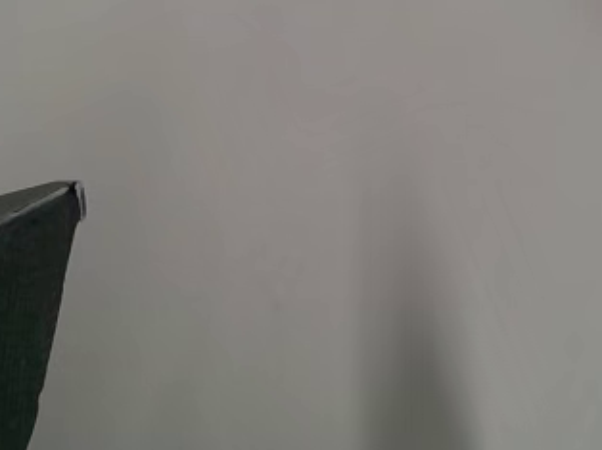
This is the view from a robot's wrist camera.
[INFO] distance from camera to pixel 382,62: 18.1 cm.
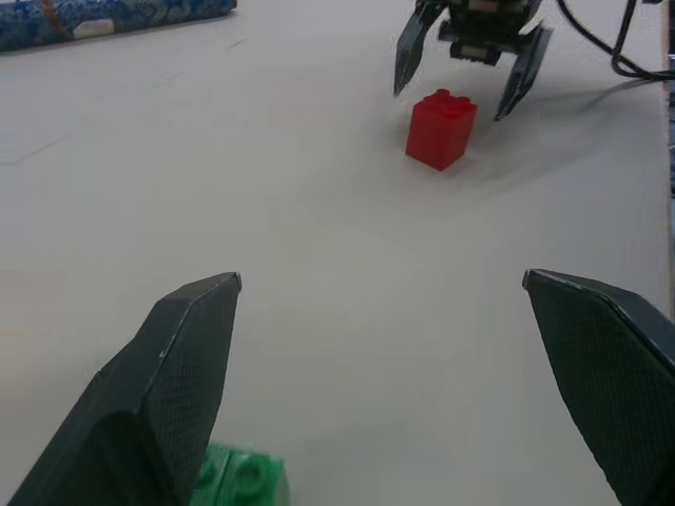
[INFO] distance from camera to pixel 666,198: 25.3 cm.
